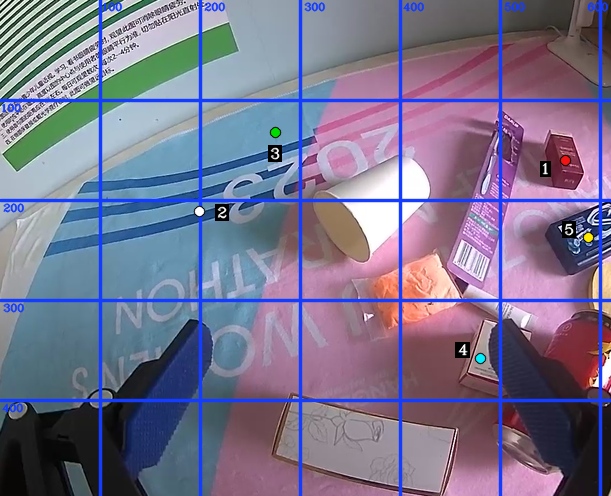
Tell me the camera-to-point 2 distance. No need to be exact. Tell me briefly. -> Looks like 0.40 m.
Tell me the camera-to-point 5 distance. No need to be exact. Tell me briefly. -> Approximately 0.24 m.
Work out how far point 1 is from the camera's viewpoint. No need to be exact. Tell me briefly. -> Estimated at 0.28 m.
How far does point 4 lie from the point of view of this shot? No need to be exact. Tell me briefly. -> Somewhere near 0.20 m.
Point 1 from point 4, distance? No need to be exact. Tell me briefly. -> About 0.24 m apart.
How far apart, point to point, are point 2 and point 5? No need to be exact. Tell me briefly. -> Best guess: 0.41 m.
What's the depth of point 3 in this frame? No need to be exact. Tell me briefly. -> The camera is 0.44 m from point 3.
